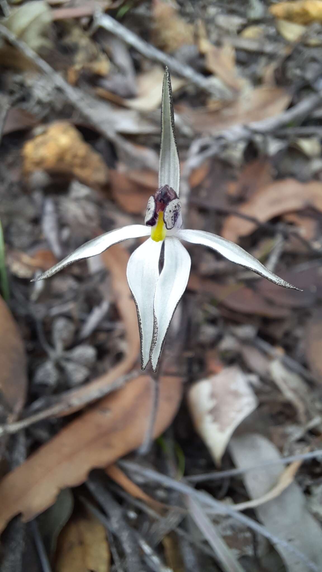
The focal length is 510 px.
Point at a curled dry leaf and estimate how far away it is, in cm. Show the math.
Pixel: (241, 110)
Endpoints: (192, 124), (289, 95)
Apparent size = √((289 - 192)² + (124 - 95)²) = 101 px
Actual size ≈ 3.1 cm
Depth = focal length × actual size / apparent size = 510 × 3.1 / 101 = 15.7 cm
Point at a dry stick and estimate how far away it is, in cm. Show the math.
Pixel: (159, 56)
Endpoints: (94, 16), (230, 98)
Apparent size = √((230 - 94)² + (98 - 16)²) = 159 px
Actual size ≈ 4.8 cm
Depth = focal length × actual size / apparent size = 510 × 4.8 / 159 = 15.4 cm
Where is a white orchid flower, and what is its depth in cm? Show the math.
Pixel: (165, 237)
Endpoints: (154, 370), (168, 70)
Apparent size = √((168 - 154)² + (370 - 70)²) = 300 px
Actual size ≈ 4.9 cm
Depth = focal length × actual size / apparent size = 510 × 4.9 / 300 = 8.3 cm
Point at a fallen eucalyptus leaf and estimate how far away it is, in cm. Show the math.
Pixel: (221, 408)
Endpoints: (216, 464), (235, 365)
Apparent size = √((235 - 216)² + (464 - 365)²) = 101 px
Actual size ≈ 2.3 cm
Depth = focal length × actual size / apparent size = 510 × 2.3 / 101 = 11.6 cm
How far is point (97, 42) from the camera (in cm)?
15.4
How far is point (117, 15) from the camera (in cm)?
15.3
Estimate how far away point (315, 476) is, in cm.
11.3
